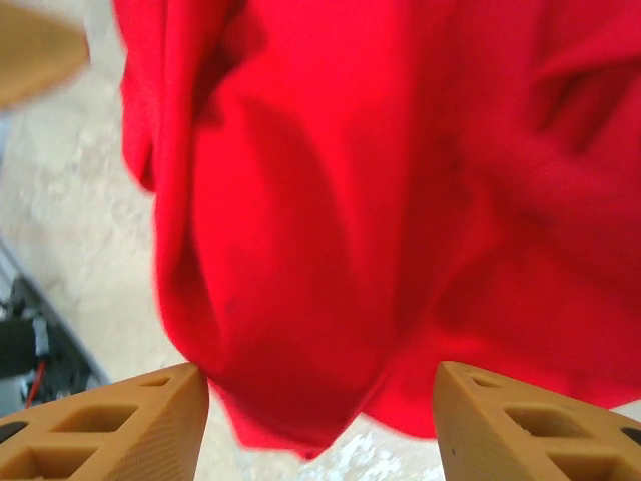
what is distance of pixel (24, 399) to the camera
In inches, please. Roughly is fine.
around 17in
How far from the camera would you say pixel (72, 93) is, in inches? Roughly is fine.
around 16in
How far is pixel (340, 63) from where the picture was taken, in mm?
around 96mm
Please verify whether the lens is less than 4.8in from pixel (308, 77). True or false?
true
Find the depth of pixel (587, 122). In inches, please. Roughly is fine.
around 5in
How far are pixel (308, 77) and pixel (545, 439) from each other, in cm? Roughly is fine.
around 9cm
